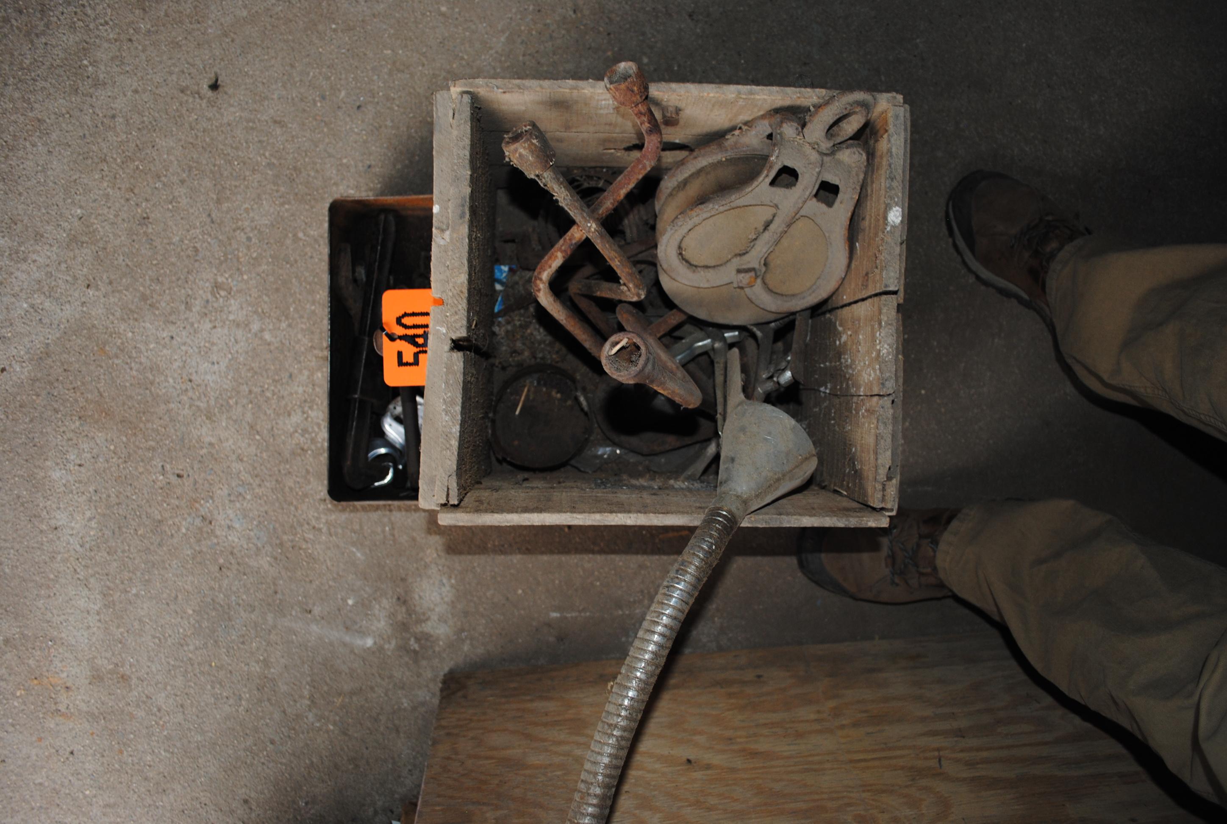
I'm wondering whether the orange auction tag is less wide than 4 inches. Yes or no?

yes

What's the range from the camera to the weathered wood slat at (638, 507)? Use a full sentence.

Relative to the camera, the weathered wood slat at (638, 507) sits at a depth of 26.2 inches.

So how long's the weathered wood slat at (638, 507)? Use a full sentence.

The longest visible dimension of the weathered wood slat at (638, 507) is 14.2 inches.

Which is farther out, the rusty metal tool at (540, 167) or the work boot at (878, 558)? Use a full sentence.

Ranking the rusty metal tool at (540, 167) and the work boot at (878, 558) by depth, the farther comes out as the work boot.

